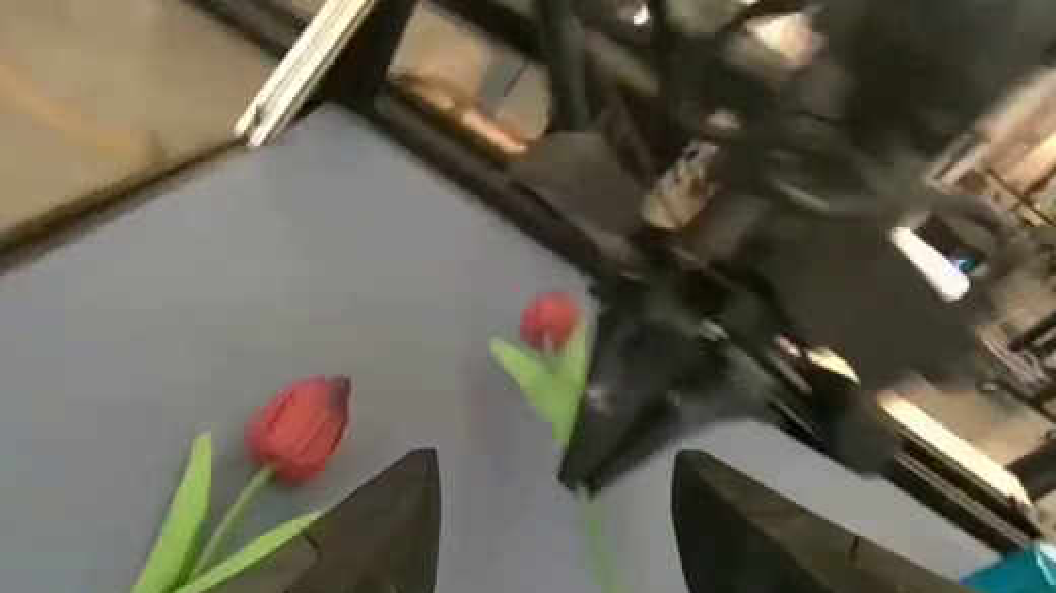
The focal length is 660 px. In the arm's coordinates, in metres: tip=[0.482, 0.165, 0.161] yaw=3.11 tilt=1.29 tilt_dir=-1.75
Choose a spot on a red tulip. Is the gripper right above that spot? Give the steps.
Red tulip: pixel (295, 429)
Spot straight below the gripper: below the image
Error right in the image ≈ -0.035 m
Error up in the image ≈ 0.110 m
Image right, in the arm's axes = (cos(yaw), sin(yaw)) = (cos(3.11), sin(3.11)) = (-1.000, 0.032)
Image up, in the arm's axes = (-sin(yaw), cos(yaw)) = (-0.032, -1.000)
Move = error right × image right + error up × image up = -0.035 × (-1.000, 0.032) + 0.110 × (-0.032, -1.000) = (0.031, -0.111) m
Goal = tip + move = (0.482, 0.165) + (0.031, -0.111) = (0.513, 0.054) m
Distance to move = √(0.031² + (-0.111)²) = 0.115 m
Lined up (within 0.02 m)? 0.115 ≥ 0.02, so no
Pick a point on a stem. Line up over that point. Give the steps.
Stem: pixel (258, 480)
Spot straight below the gripper: below the image
Error right in the image ≈ -0.040 m
Error up in the image ≈ 0.105 m
Image right, in the arm's axes = (cos(yaw), sin(yaw)) = (cos(3.11), sin(3.11)) = (-1.000, 0.032)
Image up, in the arm's axes = (-sin(yaw), cos(yaw)) = (-0.032, -1.000)
Move = error right × image right + error up × image up = -0.040 × (-1.000, 0.032) + 0.105 × (-0.032, -1.000) = (0.037, -0.106) m
Goal = tip + move = (0.482, 0.165) + (0.037, -0.106) = (0.519, 0.059) m
Distance to move = √(0.037² + (-0.106)²) = 0.112 m
Lined up before the move (within 0.02 m)? 0.112 ≥ 0.02, so no
